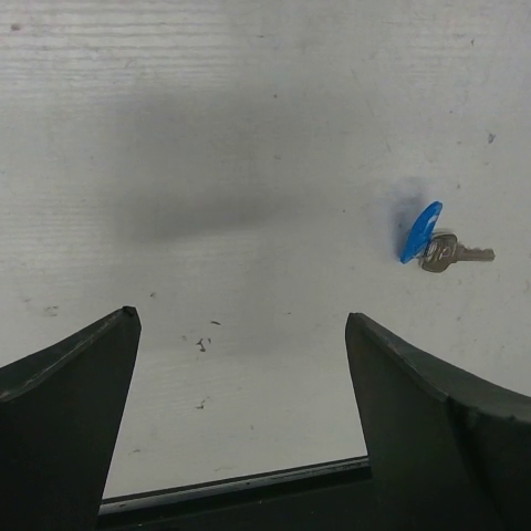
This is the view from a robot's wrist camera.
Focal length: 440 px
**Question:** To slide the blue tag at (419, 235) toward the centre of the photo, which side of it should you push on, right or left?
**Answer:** right

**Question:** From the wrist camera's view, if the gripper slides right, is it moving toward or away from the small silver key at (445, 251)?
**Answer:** toward

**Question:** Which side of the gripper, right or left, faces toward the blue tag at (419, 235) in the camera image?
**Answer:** right

